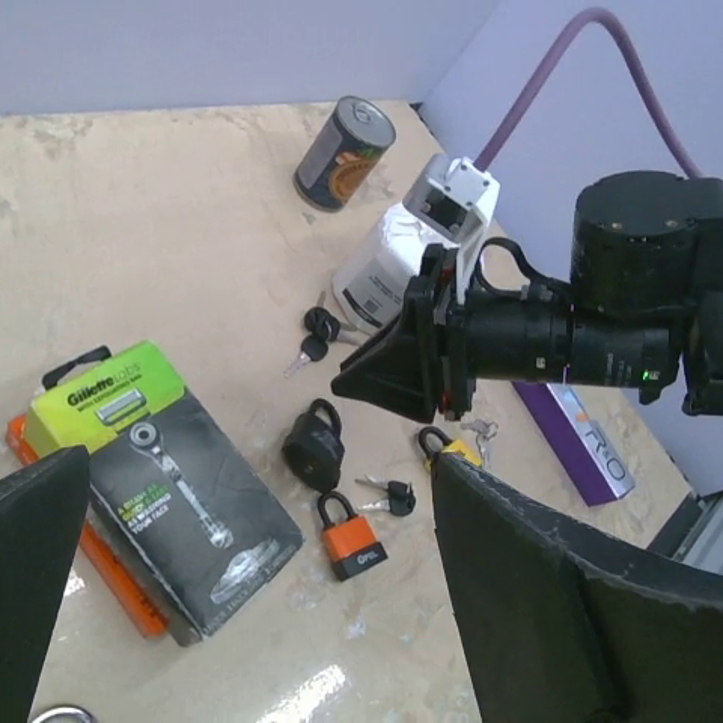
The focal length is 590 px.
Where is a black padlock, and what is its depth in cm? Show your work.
Pixel: (312, 448)
Edge pixels: (293, 428), (342, 458)
Apparent span = sqrt((342 - 293)^2 + (458 - 428)^2) = 57 px
Actual span: about 4.8 cm
Depth = focal length * actual span / apparent span = 590 * 4.8 / 57 = 49.7 cm
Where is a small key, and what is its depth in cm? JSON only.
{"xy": [312, 347], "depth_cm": 58.6}
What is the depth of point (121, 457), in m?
0.373
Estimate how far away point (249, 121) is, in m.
0.722
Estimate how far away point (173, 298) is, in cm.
54.4
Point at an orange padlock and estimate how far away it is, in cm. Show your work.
Pixel: (356, 550)
Edge pixels: (325, 493), (363, 570)
Apparent span = sqrt((363 - 325)^2 + (570 - 493)^2) = 86 px
Actual span: about 7.2 cm
Depth = focal length * actual span / apparent span = 590 * 7.2 / 86 = 49.4 cm
